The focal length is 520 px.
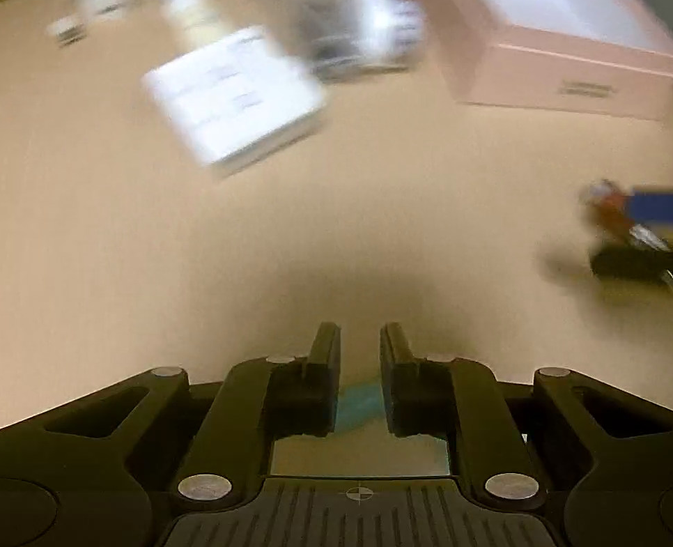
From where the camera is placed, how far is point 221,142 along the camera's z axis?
0.797 feet

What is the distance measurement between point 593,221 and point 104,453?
30.7cm

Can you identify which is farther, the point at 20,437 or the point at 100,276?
the point at 100,276

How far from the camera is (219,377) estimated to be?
210 millimetres

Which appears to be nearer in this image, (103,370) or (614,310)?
(103,370)

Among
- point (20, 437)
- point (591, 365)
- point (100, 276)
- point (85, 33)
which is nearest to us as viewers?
point (20, 437)

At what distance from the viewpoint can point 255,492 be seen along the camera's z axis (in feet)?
0.21

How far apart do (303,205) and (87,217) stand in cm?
11.0

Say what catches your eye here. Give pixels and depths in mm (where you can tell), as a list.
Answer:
- flat white carton [235,99]: 252 mm
- blurred clear packet [357,33]
- smooth tan table [78,280]: 218 mm
- matte pink box [552,22]

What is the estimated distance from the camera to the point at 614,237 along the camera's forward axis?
0.29 metres

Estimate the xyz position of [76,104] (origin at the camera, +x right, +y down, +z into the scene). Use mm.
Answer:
(-156, -97, 271)

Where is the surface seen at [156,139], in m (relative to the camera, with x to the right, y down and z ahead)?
(-0.100, -0.072, 0.268)

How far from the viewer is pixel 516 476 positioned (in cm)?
6.4

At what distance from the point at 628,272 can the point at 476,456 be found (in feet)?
0.53

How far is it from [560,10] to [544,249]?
0.33m

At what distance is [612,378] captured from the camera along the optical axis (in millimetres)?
242

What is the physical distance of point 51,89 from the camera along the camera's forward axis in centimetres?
27.5

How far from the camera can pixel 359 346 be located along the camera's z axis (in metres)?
0.23
